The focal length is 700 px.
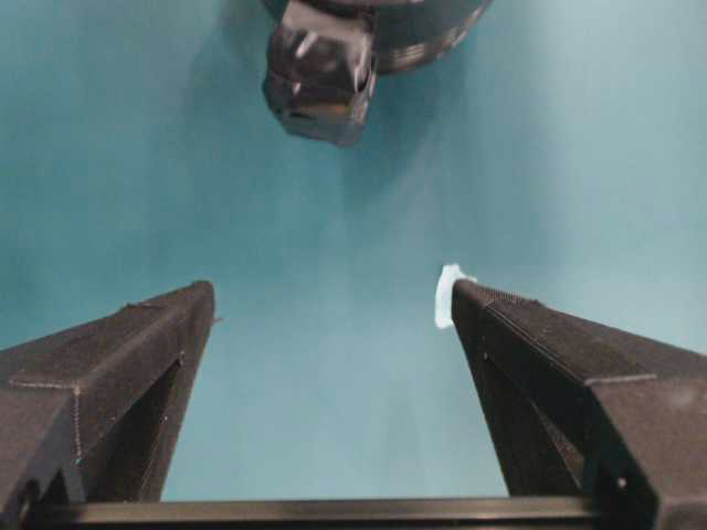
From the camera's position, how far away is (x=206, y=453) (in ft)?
0.663

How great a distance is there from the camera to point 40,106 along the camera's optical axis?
0.206m

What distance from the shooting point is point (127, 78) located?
0.670 ft

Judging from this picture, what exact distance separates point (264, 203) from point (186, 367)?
68 millimetres

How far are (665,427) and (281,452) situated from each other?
0.430 feet

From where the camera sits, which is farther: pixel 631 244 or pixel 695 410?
pixel 631 244

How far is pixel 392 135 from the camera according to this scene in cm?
20.0

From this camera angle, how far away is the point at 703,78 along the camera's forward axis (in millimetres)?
195

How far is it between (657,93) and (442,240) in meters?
0.073

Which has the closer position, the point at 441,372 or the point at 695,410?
the point at 695,410

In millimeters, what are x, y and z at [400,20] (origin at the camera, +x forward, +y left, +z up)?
(149, -13, 51)

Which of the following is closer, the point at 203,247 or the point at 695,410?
the point at 695,410

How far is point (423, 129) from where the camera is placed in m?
0.199

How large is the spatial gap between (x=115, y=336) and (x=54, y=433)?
0.032 meters

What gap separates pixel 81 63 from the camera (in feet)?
0.673

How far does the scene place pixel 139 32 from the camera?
20.4cm

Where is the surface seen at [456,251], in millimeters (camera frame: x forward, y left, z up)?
(199, -33, 3)

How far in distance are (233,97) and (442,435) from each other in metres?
0.113

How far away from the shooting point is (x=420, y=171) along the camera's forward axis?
0.654ft

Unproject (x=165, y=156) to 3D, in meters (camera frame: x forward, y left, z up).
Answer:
(0.203, 0.051, 0.030)

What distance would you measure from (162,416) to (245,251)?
0.075 meters
